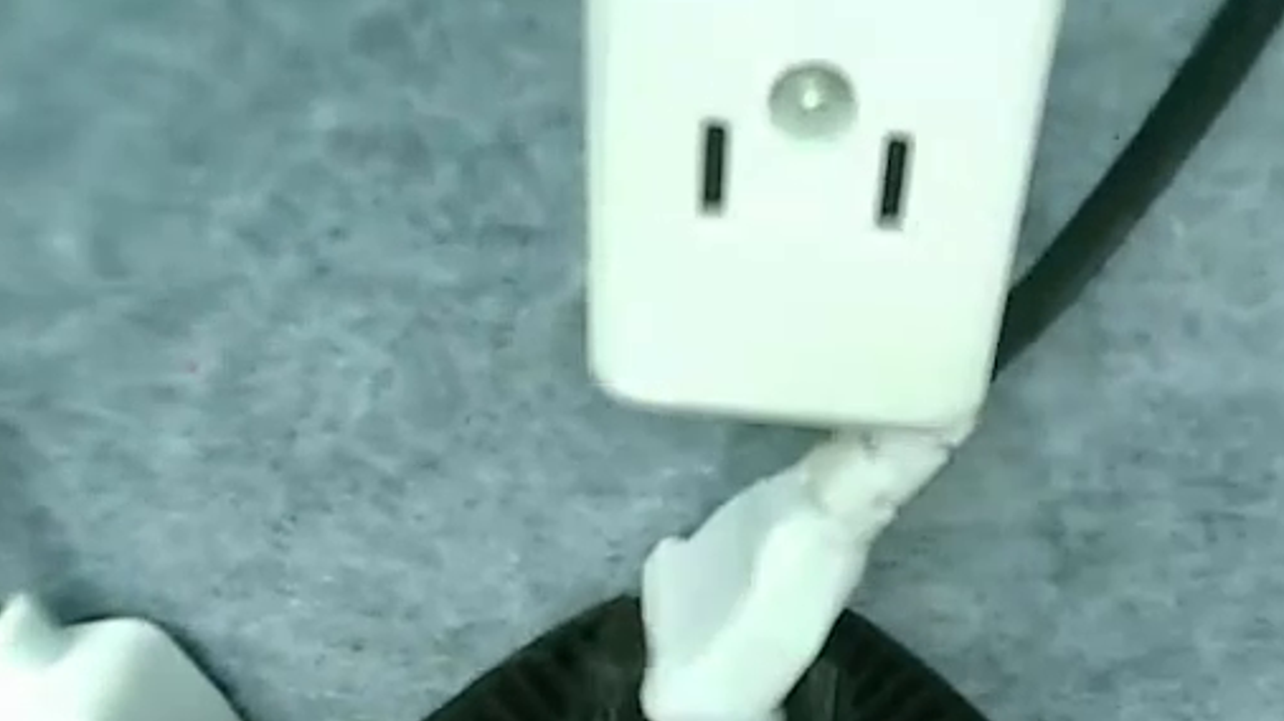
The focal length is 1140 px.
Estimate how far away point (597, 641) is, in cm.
11.5
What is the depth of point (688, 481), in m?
0.119
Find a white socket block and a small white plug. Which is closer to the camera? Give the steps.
White socket block: pixel (815, 118), depth ≈ 7.5 cm
Small white plug: pixel (752, 590), depth ≈ 10.3 cm
Depths: 7.5 < 10.3
Closer to the camera: white socket block
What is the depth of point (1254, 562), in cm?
12.2
